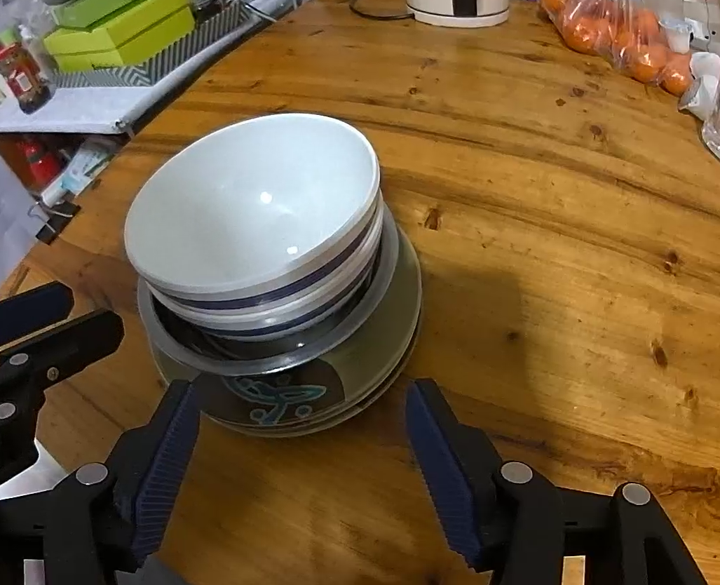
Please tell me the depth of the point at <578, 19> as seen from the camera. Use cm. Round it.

37cm.

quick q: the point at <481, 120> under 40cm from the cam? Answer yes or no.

Yes.

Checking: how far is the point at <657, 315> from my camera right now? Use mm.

217mm.

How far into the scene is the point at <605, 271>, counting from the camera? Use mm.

239mm.

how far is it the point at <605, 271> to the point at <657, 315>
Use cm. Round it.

4cm.

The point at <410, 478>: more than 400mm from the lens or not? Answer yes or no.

No.

